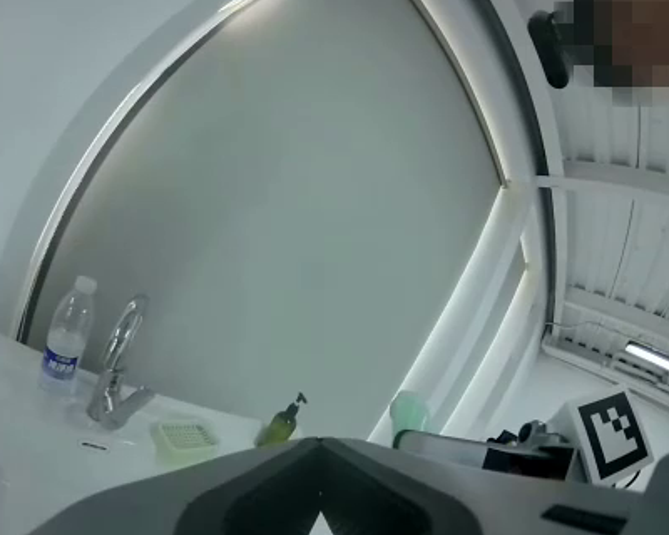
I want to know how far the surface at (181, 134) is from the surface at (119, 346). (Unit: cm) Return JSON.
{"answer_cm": 54.6}

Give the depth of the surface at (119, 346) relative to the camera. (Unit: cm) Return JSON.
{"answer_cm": 21.9}

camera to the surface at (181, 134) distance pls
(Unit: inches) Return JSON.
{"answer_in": 21.4}

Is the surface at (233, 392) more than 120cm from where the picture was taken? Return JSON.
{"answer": false}

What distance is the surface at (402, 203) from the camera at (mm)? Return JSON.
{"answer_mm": 1022}

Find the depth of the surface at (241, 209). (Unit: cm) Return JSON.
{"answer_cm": 66.5}

